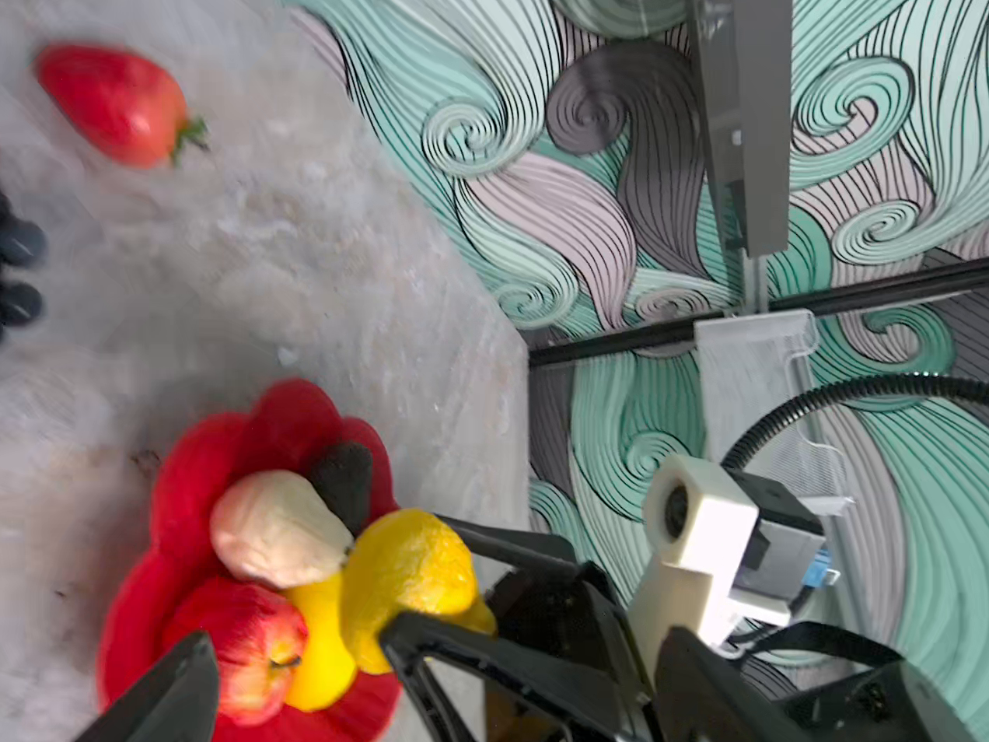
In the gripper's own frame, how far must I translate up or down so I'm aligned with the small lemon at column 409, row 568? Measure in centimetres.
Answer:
Down: 5.4 cm
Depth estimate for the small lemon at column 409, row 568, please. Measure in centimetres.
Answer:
~17.6 cm
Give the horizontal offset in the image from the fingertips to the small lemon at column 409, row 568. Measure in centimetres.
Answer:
Left: 1.0 cm
